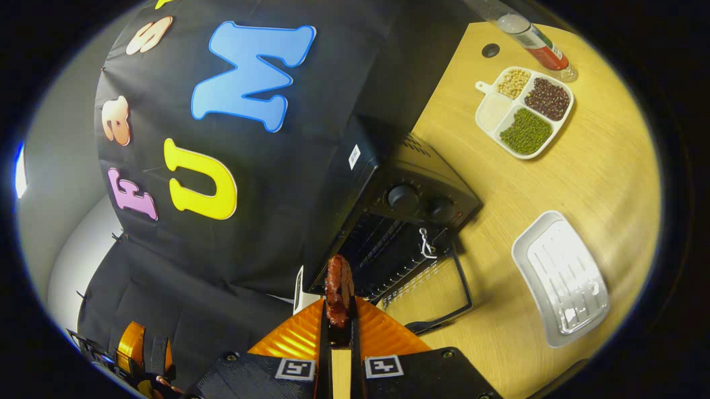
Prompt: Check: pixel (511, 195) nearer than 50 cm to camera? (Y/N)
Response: Y

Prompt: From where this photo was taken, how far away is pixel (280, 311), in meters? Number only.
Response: 0.857

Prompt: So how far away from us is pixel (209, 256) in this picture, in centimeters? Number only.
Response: 76.0

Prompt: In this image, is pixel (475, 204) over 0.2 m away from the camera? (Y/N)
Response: Y

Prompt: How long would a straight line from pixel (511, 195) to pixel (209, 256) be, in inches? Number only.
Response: 40.8

